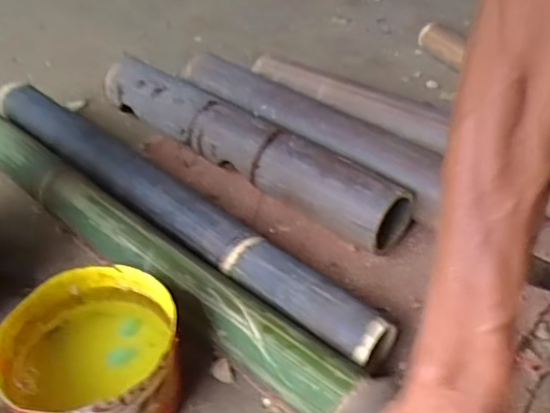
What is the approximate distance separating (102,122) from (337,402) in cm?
65.0

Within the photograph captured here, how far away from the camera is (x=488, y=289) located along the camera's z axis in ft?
1.02

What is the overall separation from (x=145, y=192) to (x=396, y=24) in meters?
0.67

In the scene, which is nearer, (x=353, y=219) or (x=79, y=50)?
(x=353, y=219)

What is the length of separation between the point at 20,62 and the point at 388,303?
79.1cm

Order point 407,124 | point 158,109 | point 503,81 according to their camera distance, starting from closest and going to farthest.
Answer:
point 503,81
point 407,124
point 158,109

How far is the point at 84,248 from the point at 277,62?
39.7 centimetres

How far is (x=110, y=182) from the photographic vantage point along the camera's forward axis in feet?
2.42

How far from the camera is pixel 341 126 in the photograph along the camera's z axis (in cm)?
77.3

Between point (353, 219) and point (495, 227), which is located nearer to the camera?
point (495, 227)

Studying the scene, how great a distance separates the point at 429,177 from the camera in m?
0.70

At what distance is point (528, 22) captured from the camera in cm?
29.6

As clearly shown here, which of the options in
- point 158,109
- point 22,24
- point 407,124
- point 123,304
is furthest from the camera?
point 22,24

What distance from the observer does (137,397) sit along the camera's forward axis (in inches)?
19.29

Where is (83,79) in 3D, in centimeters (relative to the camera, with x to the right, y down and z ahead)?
(-32.0, -21.1, 100.6)

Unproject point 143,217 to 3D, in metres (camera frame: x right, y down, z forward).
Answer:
(-0.151, 0.013, 0.690)

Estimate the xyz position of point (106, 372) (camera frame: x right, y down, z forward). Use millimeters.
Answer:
(-158, 155, 558)

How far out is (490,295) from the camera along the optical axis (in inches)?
12.25

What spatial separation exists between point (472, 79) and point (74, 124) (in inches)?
24.69

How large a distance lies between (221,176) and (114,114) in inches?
9.96

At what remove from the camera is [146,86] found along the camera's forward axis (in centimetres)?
86.9

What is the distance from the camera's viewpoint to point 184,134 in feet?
2.75

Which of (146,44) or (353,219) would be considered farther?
(146,44)
